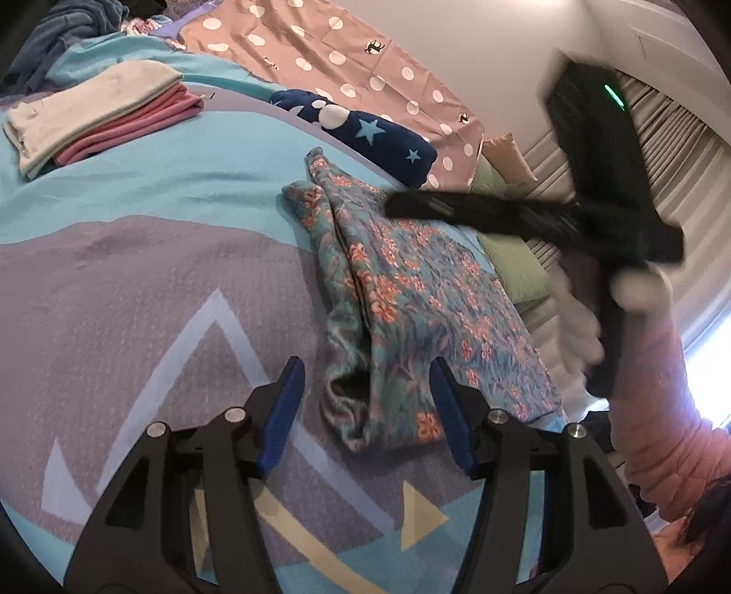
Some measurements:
(1) distance from camera to the spot at (582, 431)? I need it in centimetres.
Solution: Measured from the camera, the spot at (582, 431) is 6.1cm away.
(2) How far back from the lens is the spot at (366, 287)? I need it in centimetres.
Solution: By my estimate, the spot at (366, 287) is 14.8cm from the camera.
(3) Say the depth of the spot at (499, 364). I need it in centimetres.
Solution: Measured from the camera, the spot at (499, 364) is 24.8cm away.
(4) How far is the spot at (582, 431) to the spot at (499, 364)? I need it in centimetres.
Solution: Measured in 3D, the distance from the spot at (582, 431) to the spot at (499, 364) is 19.9cm.
(5) Tell me the distance from the viewpoint to the spot at (547, 463). I need it in centimetres.
Solution: Relative to the camera, the spot at (547, 463) sits at a depth of 6.2cm.
(6) I want to know how far the spot at (322, 495) is from the camera. I need it in centimetres.
Solution: The depth at the spot at (322, 495) is 8.9cm.
(7) what is distance of the spot at (577, 349) to the camera
I need it in centimetres.
Solution: The spot at (577, 349) has a depth from the camera of 13.7cm.
